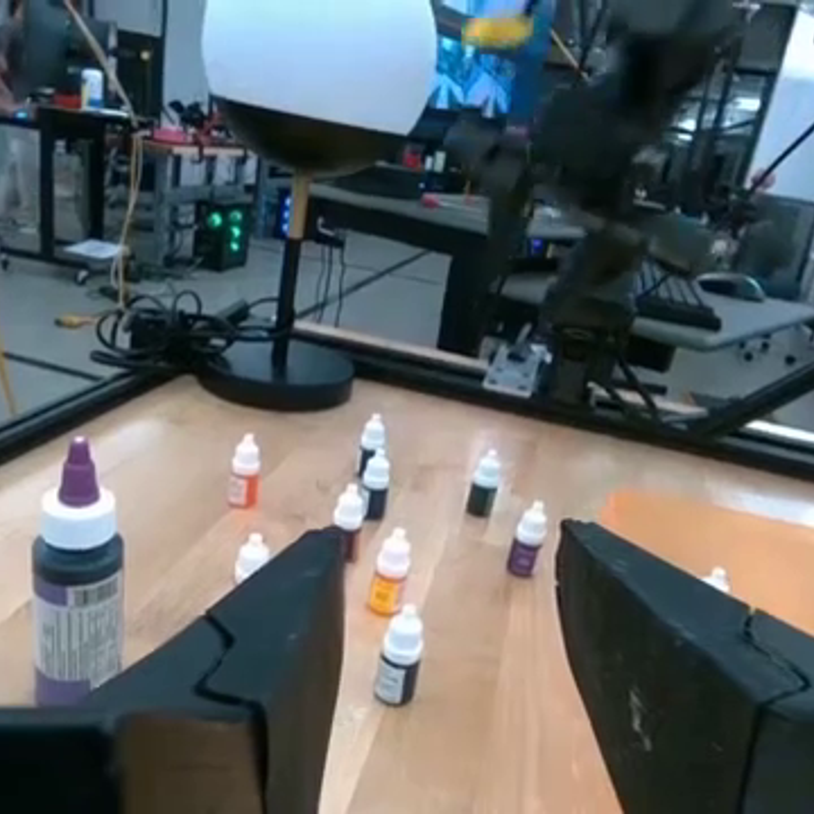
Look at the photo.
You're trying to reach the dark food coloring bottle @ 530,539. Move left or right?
Right.

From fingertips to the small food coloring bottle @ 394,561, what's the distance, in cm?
29.3 cm.

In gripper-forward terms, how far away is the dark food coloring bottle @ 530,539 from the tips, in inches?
12.0 in.

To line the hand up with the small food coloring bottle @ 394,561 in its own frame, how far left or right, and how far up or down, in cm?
0.2 cm left, 15.4 cm down.

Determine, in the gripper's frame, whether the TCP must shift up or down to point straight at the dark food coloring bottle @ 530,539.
Down.

